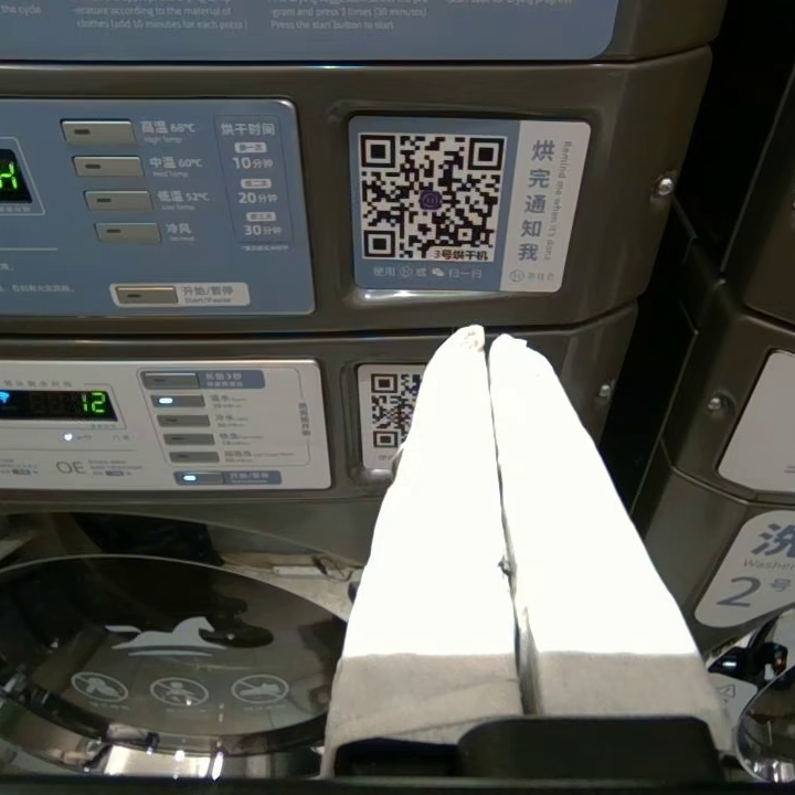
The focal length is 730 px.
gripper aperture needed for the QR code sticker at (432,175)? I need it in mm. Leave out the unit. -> 62
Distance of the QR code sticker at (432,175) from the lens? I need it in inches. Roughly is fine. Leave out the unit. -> 12
